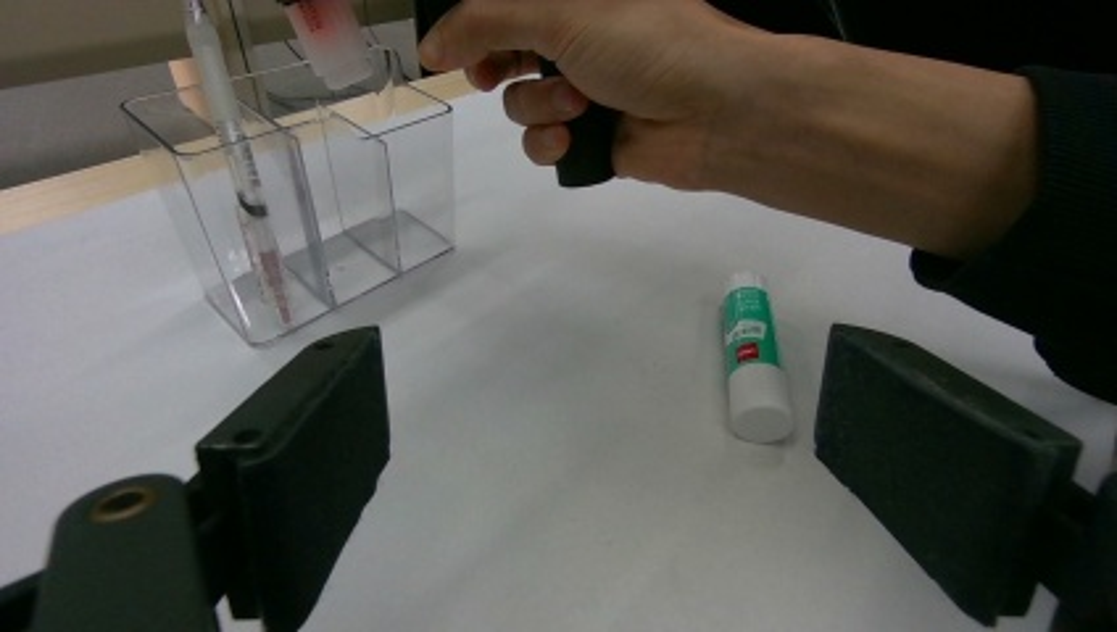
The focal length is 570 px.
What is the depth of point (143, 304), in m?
0.29
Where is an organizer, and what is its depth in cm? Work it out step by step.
Location: (351, 148)
Opposite edges: (178, 230), (449, 107)
Size in pixels = sqrt((449 - 178)**2 + (230 - 107)**2) = 298 px
Actual size ~ 13.6 cm
Depth = focal length * actual size / size in pixels = 570 * 13.6 / 298 = 26.0 cm
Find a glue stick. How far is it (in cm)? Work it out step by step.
Location: (762, 425)
Opposite edges: (724, 360), (777, 355)
Size in pixels = sqrt((777 - 724)**2 + (360 - 355)**2) = 53 px
Actual size ~ 2.3 cm
Depth = focal length * actual size / size in pixels = 570 * 2.3 / 53 = 24.7 cm
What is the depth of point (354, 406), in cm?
8.3
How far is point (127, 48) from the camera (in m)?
1.34
